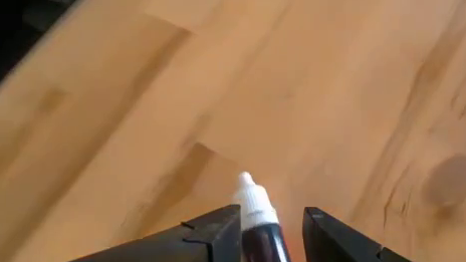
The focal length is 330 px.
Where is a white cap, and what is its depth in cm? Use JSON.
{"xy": [251, 196], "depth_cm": 13.4}
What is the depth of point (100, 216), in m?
0.160
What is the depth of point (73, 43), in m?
0.210
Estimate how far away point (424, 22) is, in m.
0.169
